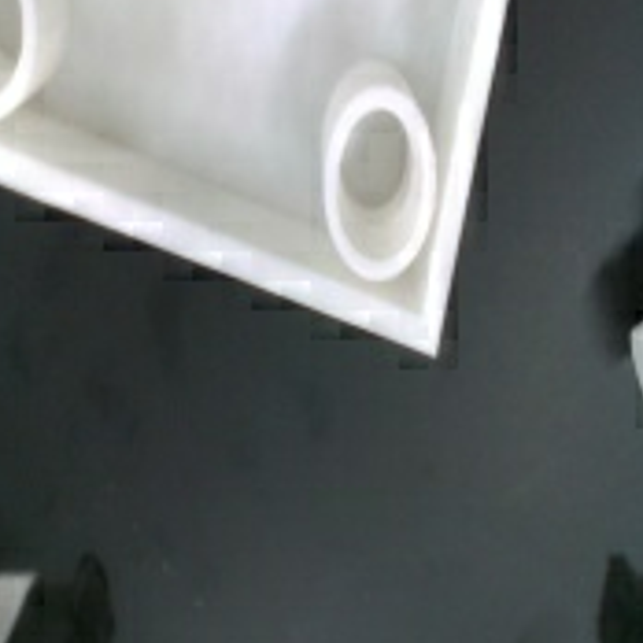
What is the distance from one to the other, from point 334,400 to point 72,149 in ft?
0.33

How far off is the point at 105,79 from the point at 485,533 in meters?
0.17

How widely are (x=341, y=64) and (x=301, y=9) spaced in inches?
0.65

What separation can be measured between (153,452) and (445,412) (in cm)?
10.9

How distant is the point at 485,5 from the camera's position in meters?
0.16

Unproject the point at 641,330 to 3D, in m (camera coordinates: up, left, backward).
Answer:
(-0.002, -0.108, -0.199)

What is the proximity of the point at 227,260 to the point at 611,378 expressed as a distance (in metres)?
0.14

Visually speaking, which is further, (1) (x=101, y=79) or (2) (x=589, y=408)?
(2) (x=589, y=408)

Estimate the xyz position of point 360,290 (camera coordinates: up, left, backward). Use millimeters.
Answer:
(6, -12, -183)

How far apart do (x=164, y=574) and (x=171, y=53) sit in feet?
0.37

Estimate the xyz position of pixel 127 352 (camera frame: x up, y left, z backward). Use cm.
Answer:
(-0.6, 7.0, -21.0)

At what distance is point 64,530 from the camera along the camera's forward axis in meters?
0.23

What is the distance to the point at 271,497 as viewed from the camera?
0.735ft

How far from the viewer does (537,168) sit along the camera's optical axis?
199 mm

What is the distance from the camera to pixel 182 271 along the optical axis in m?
0.20

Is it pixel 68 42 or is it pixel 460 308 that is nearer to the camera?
pixel 68 42

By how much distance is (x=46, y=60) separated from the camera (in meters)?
0.17

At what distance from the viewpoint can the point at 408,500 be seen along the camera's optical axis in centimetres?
22.6

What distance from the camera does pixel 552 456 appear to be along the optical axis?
0.732 ft

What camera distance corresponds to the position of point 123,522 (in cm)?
22.5

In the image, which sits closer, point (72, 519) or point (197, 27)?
point (197, 27)
